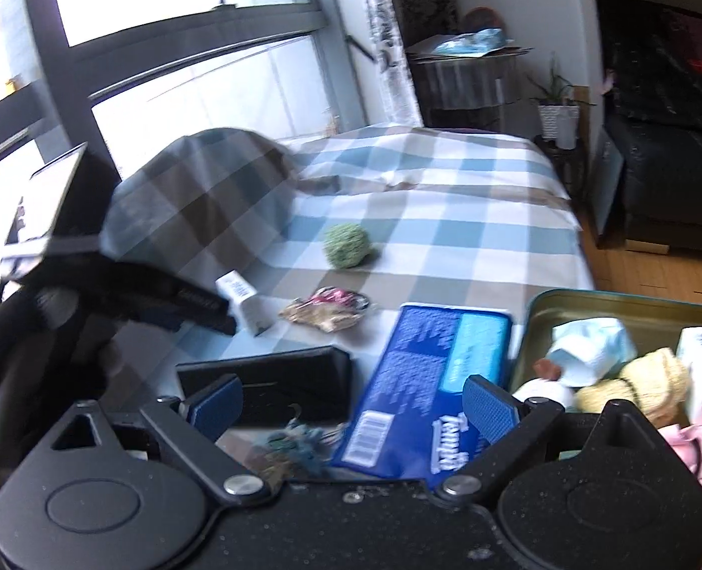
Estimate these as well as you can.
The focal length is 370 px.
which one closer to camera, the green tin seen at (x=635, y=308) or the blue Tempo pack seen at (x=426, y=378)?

blue Tempo pack

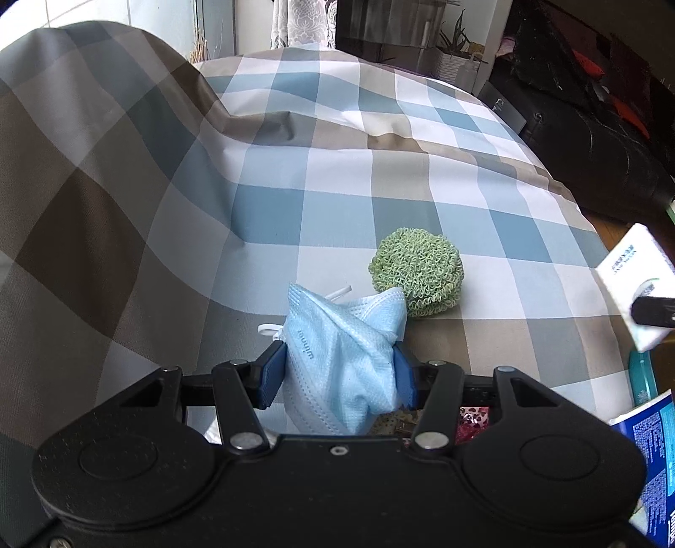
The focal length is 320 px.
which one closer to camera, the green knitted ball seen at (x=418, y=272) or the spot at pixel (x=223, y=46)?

green knitted ball seen at (x=418, y=272)

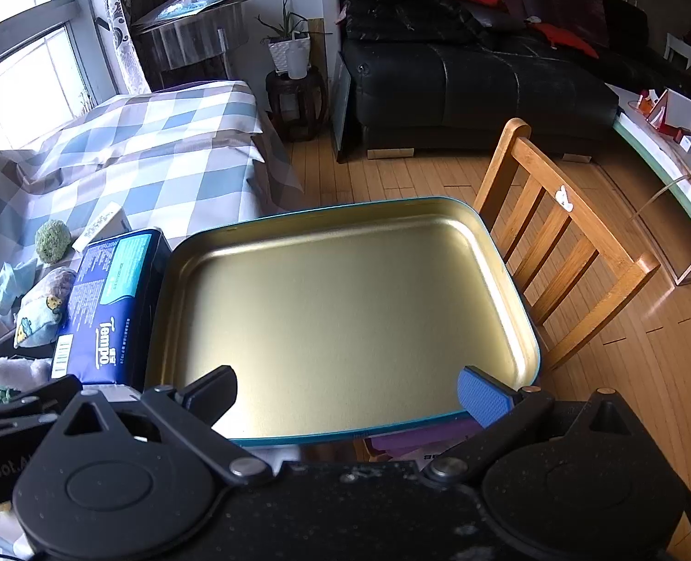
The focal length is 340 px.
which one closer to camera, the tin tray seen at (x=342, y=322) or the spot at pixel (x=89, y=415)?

spot at pixel (x=89, y=415)

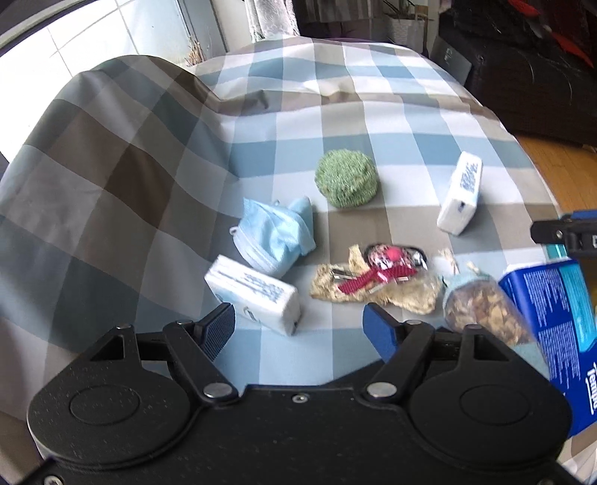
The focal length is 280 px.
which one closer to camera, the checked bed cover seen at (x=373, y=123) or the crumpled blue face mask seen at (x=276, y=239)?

crumpled blue face mask

